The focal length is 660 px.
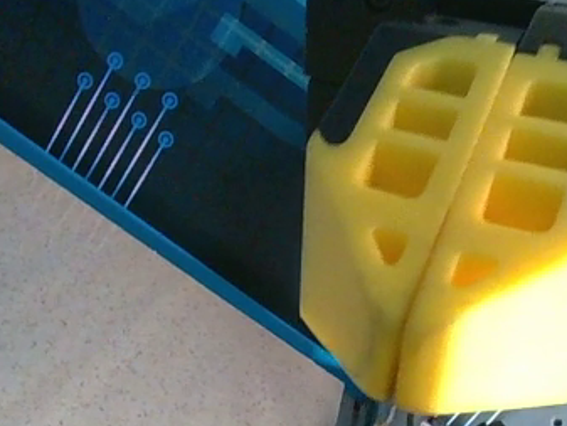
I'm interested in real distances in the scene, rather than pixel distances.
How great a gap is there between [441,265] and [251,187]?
67.3 centimetres

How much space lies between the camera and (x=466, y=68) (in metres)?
0.114

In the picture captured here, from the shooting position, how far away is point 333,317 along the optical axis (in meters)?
0.098

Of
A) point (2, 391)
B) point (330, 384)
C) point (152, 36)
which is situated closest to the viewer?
point (2, 391)

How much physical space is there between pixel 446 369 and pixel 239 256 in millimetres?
695

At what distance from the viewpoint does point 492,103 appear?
106mm

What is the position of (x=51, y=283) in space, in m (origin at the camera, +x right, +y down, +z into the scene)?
(-0.194, 0.060, 0.562)

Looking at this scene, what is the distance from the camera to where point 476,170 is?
97 millimetres

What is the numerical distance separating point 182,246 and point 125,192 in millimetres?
91

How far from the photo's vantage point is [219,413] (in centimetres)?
54.0

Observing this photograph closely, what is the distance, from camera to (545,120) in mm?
111

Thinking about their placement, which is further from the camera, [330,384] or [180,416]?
[330,384]

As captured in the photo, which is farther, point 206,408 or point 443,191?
point 206,408

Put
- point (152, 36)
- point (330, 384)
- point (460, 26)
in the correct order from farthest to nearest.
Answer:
point (152, 36) > point (330, 384) > point (460, 26)

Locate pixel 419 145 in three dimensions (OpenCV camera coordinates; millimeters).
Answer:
(21, -10, 102)

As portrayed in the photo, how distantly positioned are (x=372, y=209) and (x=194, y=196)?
0.688 metres

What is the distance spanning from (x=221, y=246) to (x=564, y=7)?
66.8cm

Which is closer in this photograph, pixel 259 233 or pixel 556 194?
pixel 556 194

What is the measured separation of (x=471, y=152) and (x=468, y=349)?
0.032 meters

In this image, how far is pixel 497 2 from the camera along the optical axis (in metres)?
0.135

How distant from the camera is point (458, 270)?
0.086 metres

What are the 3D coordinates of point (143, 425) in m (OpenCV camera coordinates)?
(-0.102, 0.156, 0.476)

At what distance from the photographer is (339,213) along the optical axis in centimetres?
9.6
